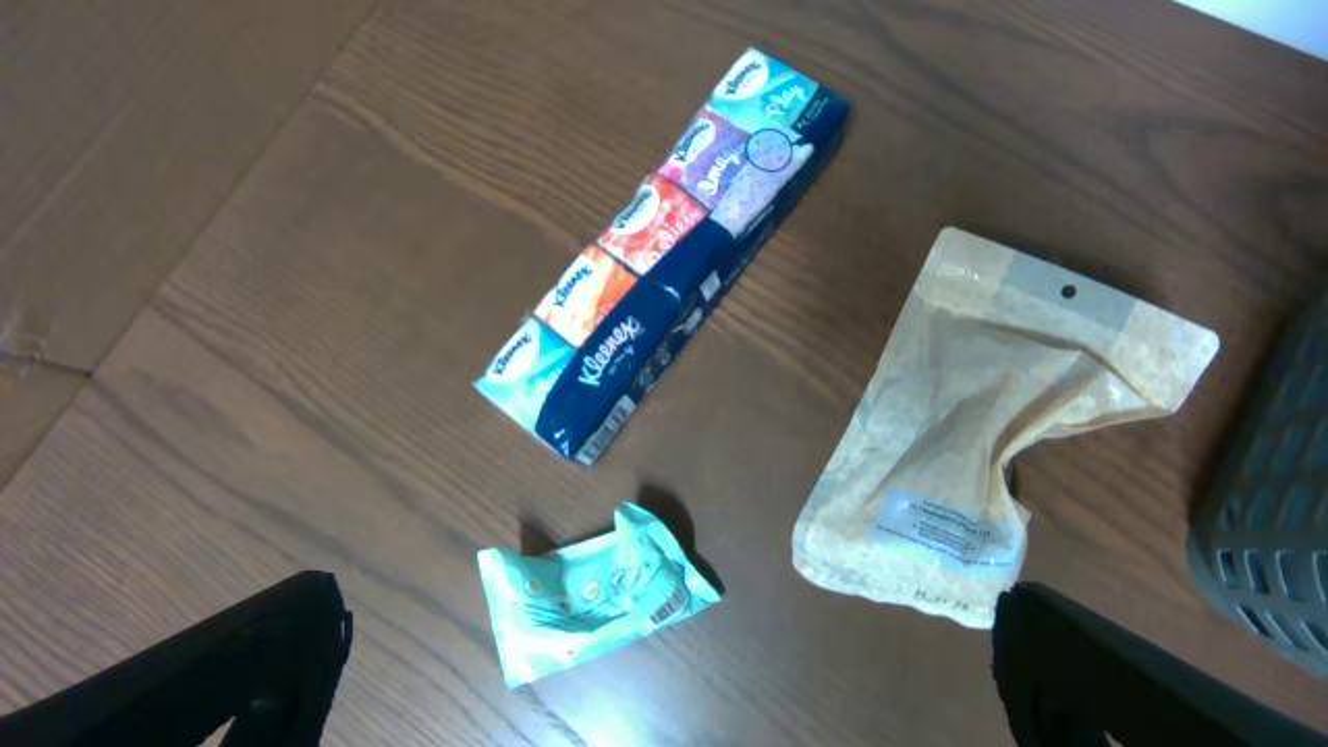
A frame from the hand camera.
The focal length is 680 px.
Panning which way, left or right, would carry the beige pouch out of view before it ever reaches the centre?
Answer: left
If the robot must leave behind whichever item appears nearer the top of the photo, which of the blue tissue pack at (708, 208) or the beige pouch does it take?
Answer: the beige pouch
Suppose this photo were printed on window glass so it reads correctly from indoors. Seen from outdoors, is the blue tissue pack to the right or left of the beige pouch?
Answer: right
